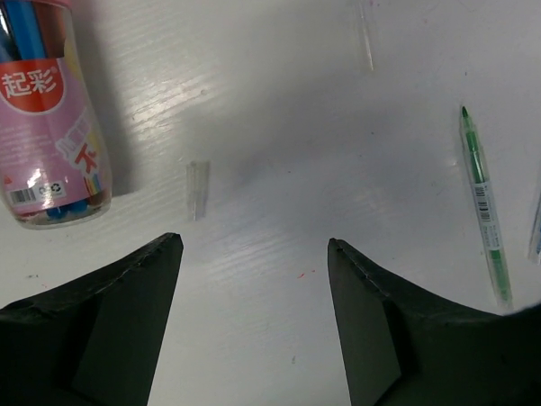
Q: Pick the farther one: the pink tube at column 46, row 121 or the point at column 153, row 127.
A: The point at column 153, row 127
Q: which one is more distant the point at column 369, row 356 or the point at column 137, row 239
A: The point at column 137, row 239
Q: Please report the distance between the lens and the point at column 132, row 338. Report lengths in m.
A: 0.099 metres
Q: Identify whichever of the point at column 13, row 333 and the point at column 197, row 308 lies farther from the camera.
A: The point at column 197, row 308
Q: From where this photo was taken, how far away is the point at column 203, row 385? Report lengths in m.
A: 0.251 metres
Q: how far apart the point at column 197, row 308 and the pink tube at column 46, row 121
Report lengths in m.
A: 0.140 metres
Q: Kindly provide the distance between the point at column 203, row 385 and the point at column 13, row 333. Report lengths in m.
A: 0.228 metres
